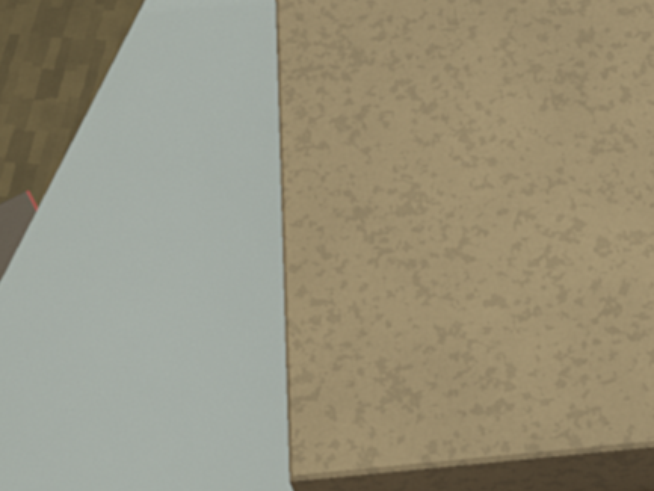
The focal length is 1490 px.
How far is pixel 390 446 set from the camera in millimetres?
265

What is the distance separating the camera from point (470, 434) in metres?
0.264

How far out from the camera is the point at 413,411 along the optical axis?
0.268 meters

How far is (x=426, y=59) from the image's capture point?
0.309 m

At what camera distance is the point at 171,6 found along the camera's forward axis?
35.7 centimetres

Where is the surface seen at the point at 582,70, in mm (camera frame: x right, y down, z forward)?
(52, -36, 302)

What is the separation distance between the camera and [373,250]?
287mm

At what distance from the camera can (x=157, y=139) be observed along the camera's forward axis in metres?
0.338

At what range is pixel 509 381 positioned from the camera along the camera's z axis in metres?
0.268

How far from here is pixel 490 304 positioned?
0.277m
